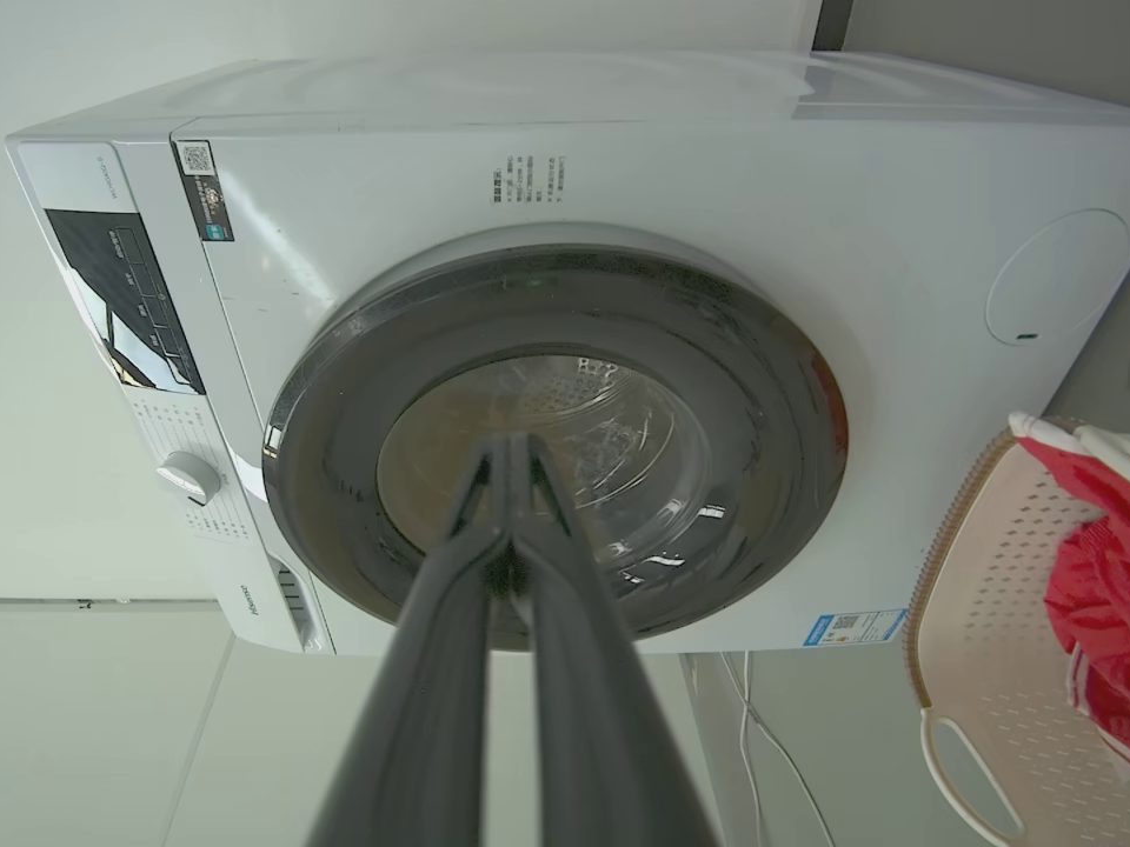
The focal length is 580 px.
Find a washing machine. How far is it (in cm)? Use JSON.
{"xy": [780, 225], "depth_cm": 39.7}
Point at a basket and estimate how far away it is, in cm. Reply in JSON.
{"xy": [984, 648], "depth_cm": 50.9}
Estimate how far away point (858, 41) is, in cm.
79.0
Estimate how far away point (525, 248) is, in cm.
35.6
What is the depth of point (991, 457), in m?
0.428
